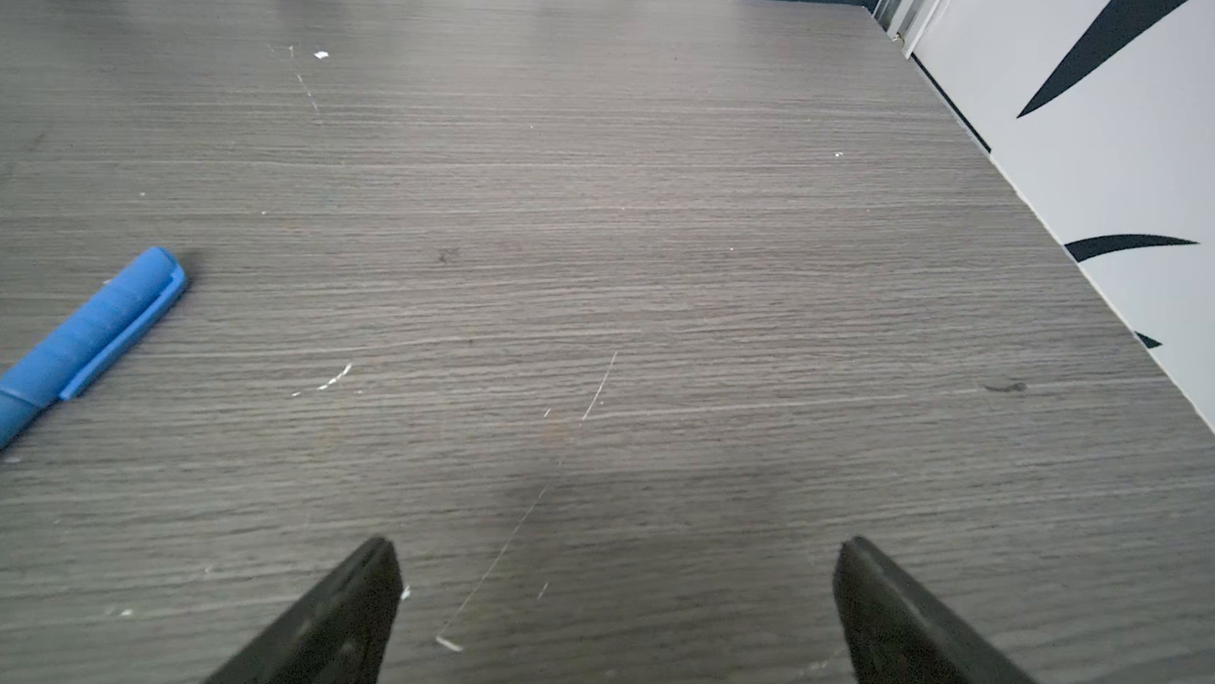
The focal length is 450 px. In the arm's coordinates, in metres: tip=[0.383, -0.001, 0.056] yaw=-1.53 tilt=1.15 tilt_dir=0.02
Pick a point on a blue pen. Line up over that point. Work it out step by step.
Blue pen: pixel (83, 347)
Spot straight below the gripper: (606, 597)
Gap right in the picture ≈ -0.175 m
Gap up in the picture ≈ 0.064 m
Picture right, in the arm's axes = (cos(yaw), sin(yaw)) = (cos(-1.53), sin(-1.53)) = (0.041, -0.999)
Picture up, in the arm's axes = (-sin(yaw), cos(yaw)) = (0.999, 0.041)
Move = gap right × picture right + gap up × picture up = -0.175 × (0.041, -0.999) + 0.064 × (0.999, 0.041) = (0.057, 0.177) m
Target = tip + move = (0.383, -0.001) + (0.057, 0.177) = (0.440, 0.176) m
Distance to move = √(0.057² + 0.177²) = 0.186 m
Lined up before moving (within 0.02 m)? 0.186 ≥ 0.02, so no
